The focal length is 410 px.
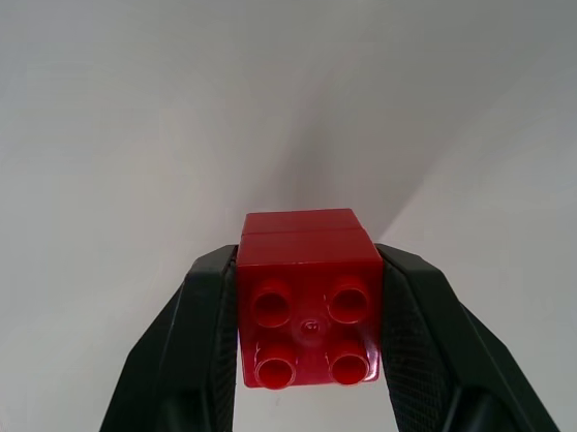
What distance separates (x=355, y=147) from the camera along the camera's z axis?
13.9 cm

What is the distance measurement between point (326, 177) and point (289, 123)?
0.073 feet

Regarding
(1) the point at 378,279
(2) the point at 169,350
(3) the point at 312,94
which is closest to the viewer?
(2) the point at 169,350

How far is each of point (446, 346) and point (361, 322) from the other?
2.6 centimetres

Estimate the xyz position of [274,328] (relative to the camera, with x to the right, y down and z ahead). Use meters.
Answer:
(-0.003, 0.023, 0.084)

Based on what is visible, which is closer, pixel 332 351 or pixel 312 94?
pixel 332 351

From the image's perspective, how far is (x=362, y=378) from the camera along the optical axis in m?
0.085

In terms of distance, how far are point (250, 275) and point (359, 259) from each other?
0.072 feet

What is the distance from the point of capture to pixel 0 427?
15.7 cm

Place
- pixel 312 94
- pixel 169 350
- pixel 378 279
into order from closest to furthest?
pixel 169 350 < pixel 378 279 < pixel 312 94

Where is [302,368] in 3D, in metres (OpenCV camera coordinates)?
(0.003, 0.033, 0.087)

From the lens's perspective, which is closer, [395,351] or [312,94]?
[395,351]

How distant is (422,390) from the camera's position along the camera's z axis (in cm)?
6.5

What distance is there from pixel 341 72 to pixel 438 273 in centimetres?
8.5

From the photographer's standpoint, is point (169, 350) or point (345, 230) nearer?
point (169, 350)

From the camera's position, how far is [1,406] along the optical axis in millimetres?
156

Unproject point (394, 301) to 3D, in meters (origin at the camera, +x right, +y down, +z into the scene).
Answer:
(0.020, 0.016, 0.077)

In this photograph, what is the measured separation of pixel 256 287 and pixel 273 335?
0.012m

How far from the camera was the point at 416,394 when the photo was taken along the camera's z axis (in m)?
0.067

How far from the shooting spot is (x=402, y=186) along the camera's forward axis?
141mm

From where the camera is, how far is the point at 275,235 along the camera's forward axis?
0.097 meters

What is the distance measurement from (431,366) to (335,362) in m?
0.028

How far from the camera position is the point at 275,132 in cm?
13.9
